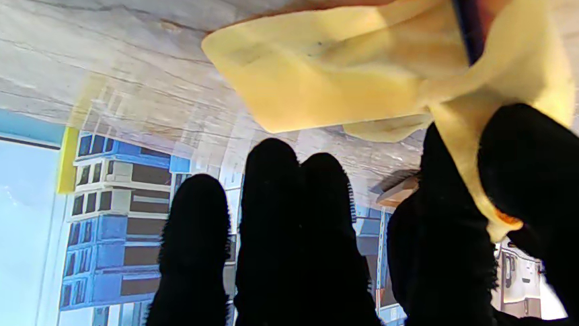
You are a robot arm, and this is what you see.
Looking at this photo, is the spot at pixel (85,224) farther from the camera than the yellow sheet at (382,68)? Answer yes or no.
Yes.
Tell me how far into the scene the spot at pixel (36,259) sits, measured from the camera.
I'd say 0.37 m.
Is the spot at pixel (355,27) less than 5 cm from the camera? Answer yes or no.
No.
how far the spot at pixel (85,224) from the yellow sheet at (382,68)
About 0.37 m.
